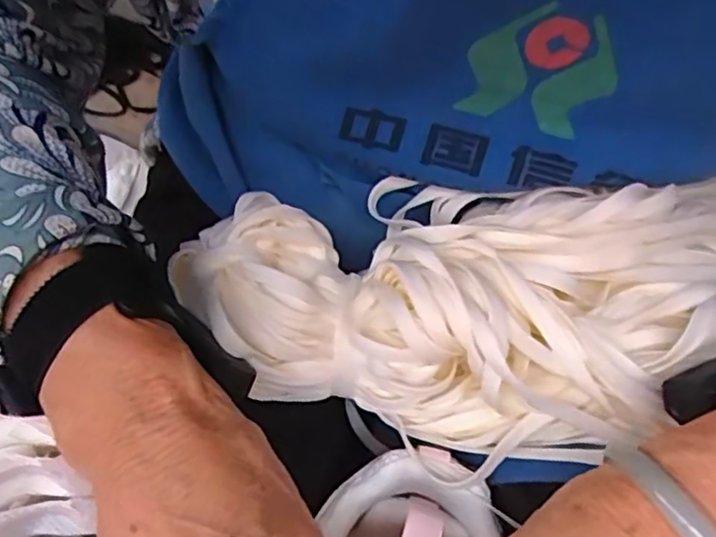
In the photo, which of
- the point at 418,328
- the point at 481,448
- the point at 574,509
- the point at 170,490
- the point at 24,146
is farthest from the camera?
the point at 481,448

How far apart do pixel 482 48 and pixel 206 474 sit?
0.21 metres

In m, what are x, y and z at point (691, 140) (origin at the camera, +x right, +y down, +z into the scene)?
(0.148, -0.057, 0.298)

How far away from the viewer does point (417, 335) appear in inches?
11.12

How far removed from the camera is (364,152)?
322 millimetres

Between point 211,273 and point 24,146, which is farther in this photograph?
point 211,273

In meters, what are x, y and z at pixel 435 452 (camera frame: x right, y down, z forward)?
(0.037, 0.089, 0.314)

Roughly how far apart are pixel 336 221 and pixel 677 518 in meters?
0.22

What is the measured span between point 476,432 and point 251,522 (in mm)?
150

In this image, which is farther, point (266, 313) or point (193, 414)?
point (266, 313)

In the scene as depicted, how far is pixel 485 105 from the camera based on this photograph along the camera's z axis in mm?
310

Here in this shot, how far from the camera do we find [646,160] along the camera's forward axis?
312 millimetres

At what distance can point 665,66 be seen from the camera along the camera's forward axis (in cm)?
27.5

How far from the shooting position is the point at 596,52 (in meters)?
0.28

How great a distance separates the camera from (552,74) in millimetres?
294

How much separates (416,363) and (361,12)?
149 millimetres

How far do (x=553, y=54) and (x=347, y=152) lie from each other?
104mm

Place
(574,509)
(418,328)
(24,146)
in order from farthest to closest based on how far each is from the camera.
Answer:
1. (418,328)
2. (24,146)
3. (574,509)

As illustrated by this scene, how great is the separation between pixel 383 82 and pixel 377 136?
2.8cm

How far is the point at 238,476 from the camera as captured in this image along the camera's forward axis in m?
0.20

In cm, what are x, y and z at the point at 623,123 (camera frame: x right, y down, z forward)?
(12.0, -6.5, 30.4)

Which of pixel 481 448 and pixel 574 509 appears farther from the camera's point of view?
pixel 481 448

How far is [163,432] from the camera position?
0.670 feet
